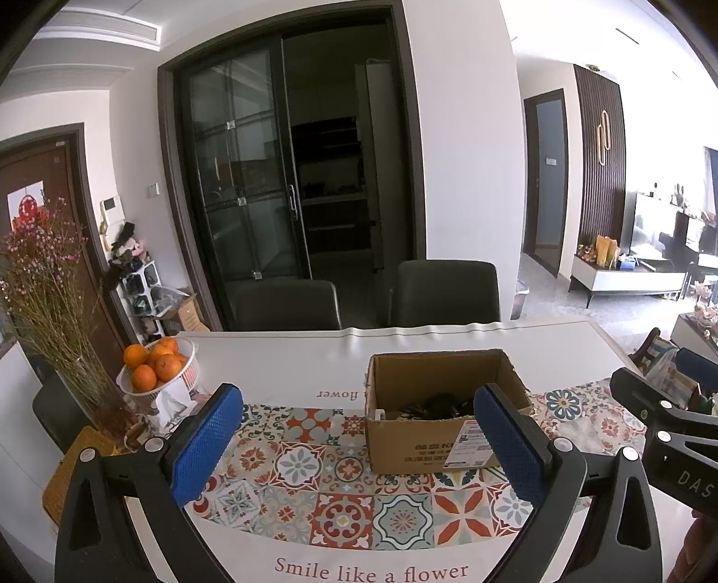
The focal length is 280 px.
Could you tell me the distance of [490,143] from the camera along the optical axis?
1.250 meters

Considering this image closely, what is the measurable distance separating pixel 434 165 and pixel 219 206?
1.341 metres

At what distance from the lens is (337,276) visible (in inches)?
119.78

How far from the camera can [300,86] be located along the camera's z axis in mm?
2667

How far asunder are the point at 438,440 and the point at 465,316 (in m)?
0.644

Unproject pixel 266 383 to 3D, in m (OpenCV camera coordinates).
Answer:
(-0.226, 0.222, 0.635)

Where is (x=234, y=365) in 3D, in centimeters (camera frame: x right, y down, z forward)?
(-34.1, 20.1, 70.0)

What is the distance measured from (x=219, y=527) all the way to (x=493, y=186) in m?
1.746

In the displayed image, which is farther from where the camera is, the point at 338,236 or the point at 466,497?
the point at 338,236

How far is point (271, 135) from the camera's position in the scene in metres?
1.425

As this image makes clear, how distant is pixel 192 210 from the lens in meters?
1.616

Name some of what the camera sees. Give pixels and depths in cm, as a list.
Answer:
- patterned tile mat (342, 506): 34.9 cm
- open cardboard box (425, 447): 34.9 cm

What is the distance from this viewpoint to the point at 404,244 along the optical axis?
5.783ft

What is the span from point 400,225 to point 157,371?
1.520 meters

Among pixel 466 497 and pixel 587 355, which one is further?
pixel 587 355

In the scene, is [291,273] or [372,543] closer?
[372,543]

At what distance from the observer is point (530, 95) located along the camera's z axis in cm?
244.9

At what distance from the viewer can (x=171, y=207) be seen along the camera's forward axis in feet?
4.980
